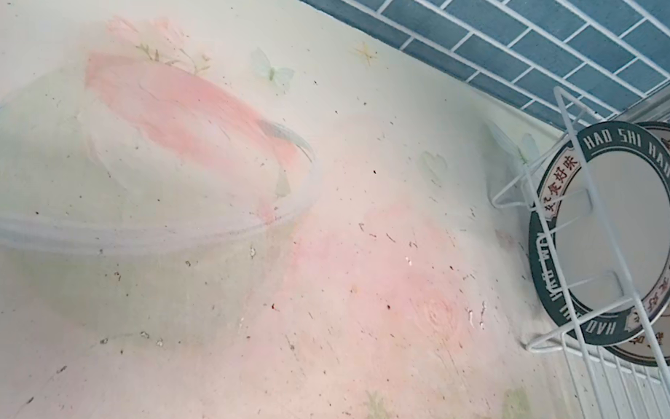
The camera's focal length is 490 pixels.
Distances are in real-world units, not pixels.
How far would I have to move to get from the point at (x=73, y=205) to the point at (x=89, y=83) in a straight line?
Answer:
0.085 m
How far would I have to move to get from the point at (x=598, y=371) to the point at (x=164, y=388) in a straight line?
Answer:
0.433 m
How far would I have to move to get from the point at (x=617, y=295) to the point at (x=598, y=78) in a straight line?
Answer:
0.413 m
